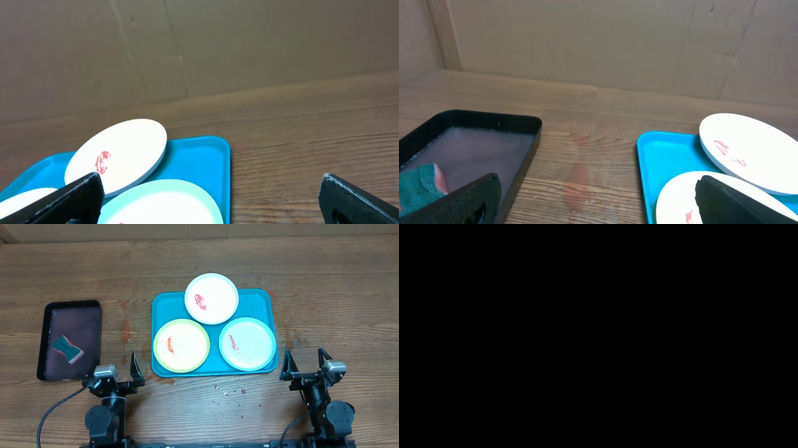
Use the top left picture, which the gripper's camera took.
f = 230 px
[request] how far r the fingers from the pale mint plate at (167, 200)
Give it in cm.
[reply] 25.3 centimeters.
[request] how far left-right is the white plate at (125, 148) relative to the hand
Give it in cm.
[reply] Left by 17.1 centimeters.
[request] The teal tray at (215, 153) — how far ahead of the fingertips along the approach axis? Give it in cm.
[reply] 25.4 centimeters.
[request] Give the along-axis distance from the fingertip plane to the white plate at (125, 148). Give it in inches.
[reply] 11.7 inches.
